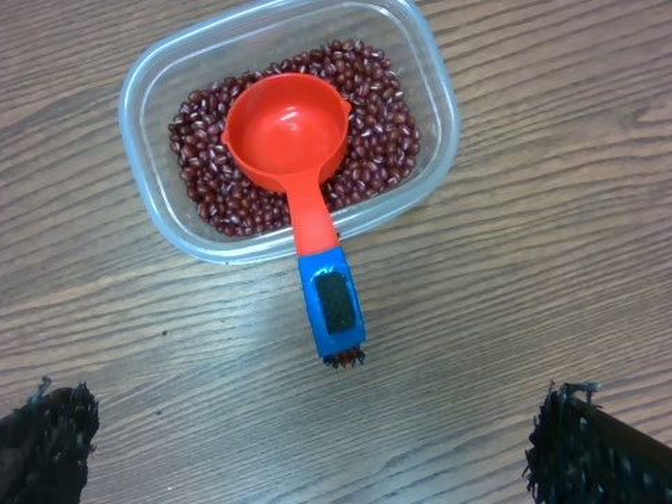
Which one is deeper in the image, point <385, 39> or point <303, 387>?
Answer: Point <303, 387> is deeper.
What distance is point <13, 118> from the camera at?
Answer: The depth is 28.1 cm.
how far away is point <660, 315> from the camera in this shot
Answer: I'd estimate 29.8 cm.
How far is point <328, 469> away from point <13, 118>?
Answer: That's roughly 30.2 cm.
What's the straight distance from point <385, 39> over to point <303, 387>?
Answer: Looks like 21.0 cm.
